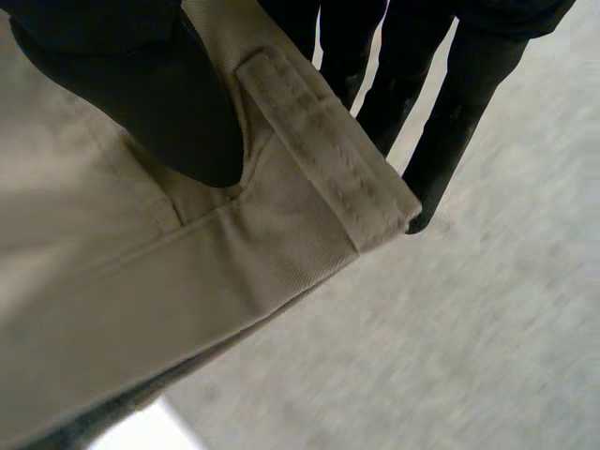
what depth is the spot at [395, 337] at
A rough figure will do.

Approximately 614 mm.

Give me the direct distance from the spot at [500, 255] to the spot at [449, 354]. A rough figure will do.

That's roughly 184 mm.

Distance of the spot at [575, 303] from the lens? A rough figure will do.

That's 580 mm.

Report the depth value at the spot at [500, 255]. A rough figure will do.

The spot at [500, 255] sits about 611 mm away.

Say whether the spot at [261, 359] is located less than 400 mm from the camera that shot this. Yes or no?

No

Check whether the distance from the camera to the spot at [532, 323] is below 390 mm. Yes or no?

No

